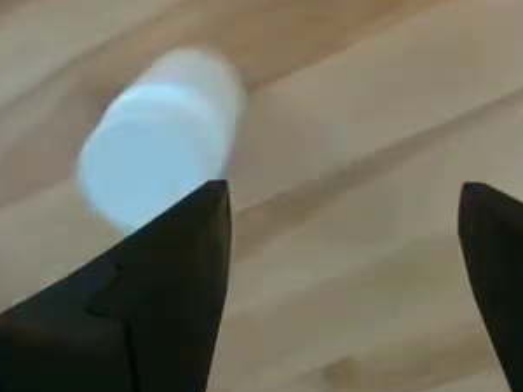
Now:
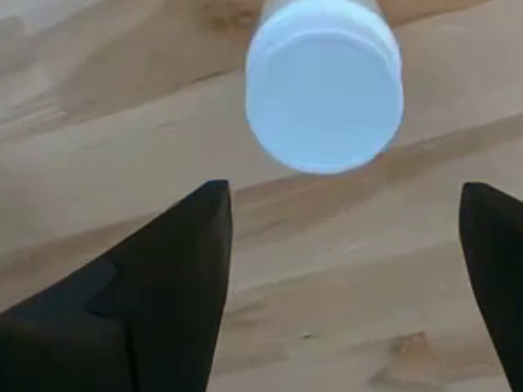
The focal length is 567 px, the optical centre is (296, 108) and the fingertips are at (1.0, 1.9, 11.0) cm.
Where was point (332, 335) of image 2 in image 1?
[268, 370]
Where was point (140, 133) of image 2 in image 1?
[60, 208]
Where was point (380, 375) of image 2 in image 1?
out of view
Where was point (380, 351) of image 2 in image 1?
[316, 380]
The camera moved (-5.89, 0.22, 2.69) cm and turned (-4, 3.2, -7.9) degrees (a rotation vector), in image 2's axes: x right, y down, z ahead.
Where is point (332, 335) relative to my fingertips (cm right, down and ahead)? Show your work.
Same point in image 1: (268, 370)
Lens distortion: small
Corrected for the turn = (268, 370) rotated by (4, -3.2, 7.9) degrees = (205, 317)
Disparity in x = 205 - 332 = -127 px
Pixels from centre = 205 - 296 = -91 px
Depth = (focal length * move right - pixels from centre * move ahead) / disparity = (567 * (-5.89) - (-91) * 2.69) / (-127) = (-3339.63 - (-244.79)) / (-127) = -3094.84 / (-127) = 24.4 cm
Right of the camera = (x - centre x) * depth / focal length = (332 - 296) * 24.4 / 567 = 1.5 cm
Down from the camera = (y - centre y) * depth / focal length = (335 - 108) * 24.4 / 567 = 9.8 cm
Offset = (right, down, depth) - fingertips = (1.5, 9.8, 24.4) - (1.0, 1.9, 11.0) = (0.5, 7.9, 13.4) cm
Between the fingers? no
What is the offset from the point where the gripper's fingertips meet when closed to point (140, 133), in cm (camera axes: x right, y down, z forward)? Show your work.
Same point in image 1: (60, 208)
Lens distortion: small
Corrected for the turn = (60, 208) rotated by (4, -3.2, 7.9) degrees = (15, 134)
Disparity in x = 15 - 140 = -125 px
Pixels from centre = 15 - 296 = -281 px
Depth = (focal length * move right - pixels from centre * move ahead) / disparity = (567 * (-5.89) - (-281) * 2.69) / (-125) = (-3339.63 - (-755.89)) / (-125) = -2583.74 / (-125) = 20.7 cm
Right of the camera = (x - centre x) * depth / focal length = (140 - 296) * 20.7 / 567 = -5.7 cm
Down from the camera = (y - centre y) * depth / focal length = (133 - 108) * 20.7 / 567 = 0.9 cm
Offset = (right, down, depth) - fingertips = (-5.7, 0.9, 20.7) - (1.0, 1.9, 11.0) = (-6.7, -1.0, 9.7) cm
Between the fingers? no
